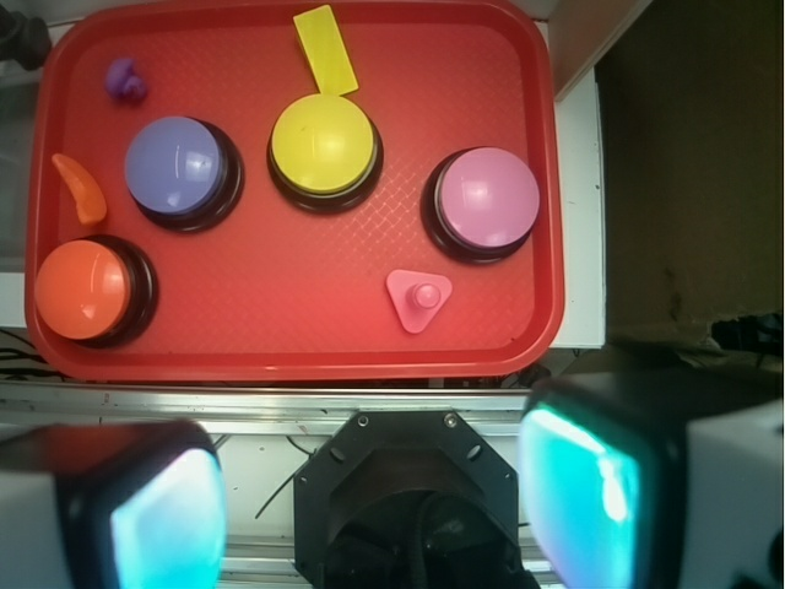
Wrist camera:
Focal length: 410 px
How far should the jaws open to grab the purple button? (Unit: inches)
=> About 2.7 in
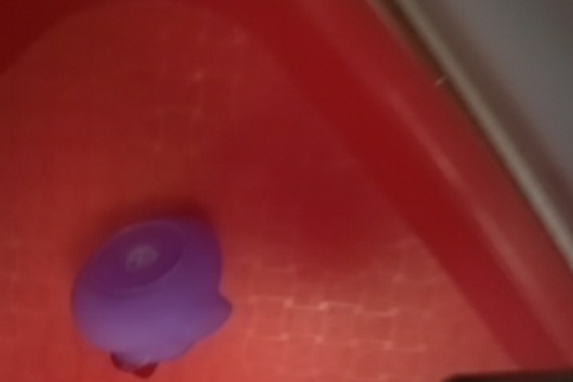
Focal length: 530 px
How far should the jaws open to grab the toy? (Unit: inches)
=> About 1.2 in
